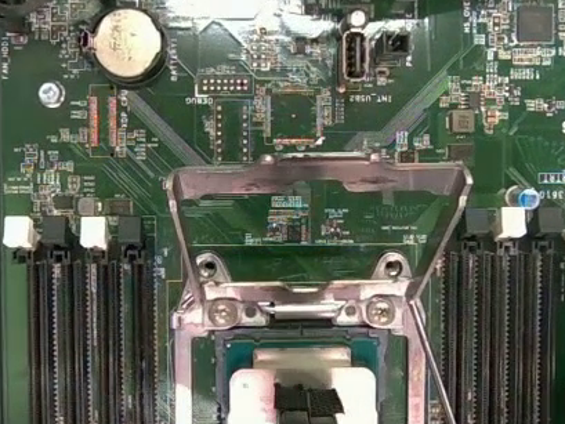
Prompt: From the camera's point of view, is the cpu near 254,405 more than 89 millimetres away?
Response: yes

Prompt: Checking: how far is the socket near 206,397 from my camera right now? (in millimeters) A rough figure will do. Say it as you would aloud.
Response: one hundred sixty-six millimetres

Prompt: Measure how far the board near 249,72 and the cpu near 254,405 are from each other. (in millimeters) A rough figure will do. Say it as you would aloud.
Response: ninety-nine millimetres

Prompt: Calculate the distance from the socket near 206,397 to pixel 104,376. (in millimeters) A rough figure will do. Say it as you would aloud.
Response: thirty-one millimetres

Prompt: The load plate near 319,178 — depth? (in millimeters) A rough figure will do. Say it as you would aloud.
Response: one hundred sixty-two millimetres

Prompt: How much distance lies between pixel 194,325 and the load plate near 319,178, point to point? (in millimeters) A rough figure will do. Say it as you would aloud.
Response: fifty-eight millimetres

